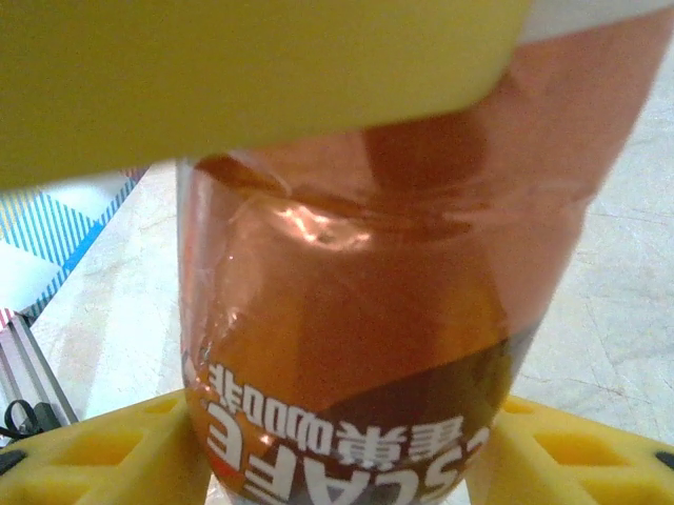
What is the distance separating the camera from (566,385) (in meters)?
0.24

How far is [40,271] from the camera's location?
625mm

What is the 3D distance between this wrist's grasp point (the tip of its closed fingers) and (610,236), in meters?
0.25

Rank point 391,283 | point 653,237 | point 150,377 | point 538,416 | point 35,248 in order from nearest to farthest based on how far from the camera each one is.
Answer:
point 391,283, point 538,416, point 653,237, point 150,377, point 35,248

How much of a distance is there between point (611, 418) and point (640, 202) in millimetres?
139

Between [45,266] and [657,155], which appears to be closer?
[657,155]

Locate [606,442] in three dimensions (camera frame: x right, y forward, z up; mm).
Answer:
(44, 66, -31)

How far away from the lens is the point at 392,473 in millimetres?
64

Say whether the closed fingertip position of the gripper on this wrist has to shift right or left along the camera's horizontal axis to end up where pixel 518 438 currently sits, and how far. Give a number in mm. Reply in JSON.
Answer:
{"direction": "right", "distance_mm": 29}

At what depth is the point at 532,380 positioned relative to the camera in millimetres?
250

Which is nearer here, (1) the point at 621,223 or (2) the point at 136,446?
(2) the point at 136,446

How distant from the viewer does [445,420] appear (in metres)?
0.06

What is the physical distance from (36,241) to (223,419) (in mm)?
685

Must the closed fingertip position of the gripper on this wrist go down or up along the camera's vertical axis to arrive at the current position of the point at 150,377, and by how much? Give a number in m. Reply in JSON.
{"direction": "down", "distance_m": 0.089}

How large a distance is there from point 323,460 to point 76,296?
0.60 metres

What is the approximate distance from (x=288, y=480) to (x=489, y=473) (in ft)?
0.12

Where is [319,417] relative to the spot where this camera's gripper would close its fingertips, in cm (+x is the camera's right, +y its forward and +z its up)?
(-0.3, -3.3, 1.1)

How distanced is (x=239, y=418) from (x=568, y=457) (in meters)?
0.06

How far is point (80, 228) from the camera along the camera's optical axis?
64.4 cm

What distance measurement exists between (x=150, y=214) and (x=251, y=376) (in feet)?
1.81

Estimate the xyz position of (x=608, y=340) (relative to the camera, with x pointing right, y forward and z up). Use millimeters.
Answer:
(162, 241, -51)

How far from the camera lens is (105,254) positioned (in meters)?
0.57

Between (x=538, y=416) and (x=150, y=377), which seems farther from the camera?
(x=150, y=377)

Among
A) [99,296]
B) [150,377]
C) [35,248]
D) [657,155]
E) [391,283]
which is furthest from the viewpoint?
[35,248]

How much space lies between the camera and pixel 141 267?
0.51 m

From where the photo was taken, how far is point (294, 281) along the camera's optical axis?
0.05 meters

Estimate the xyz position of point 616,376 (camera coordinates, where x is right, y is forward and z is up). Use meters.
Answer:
(0.160, 0.231, -0.069)
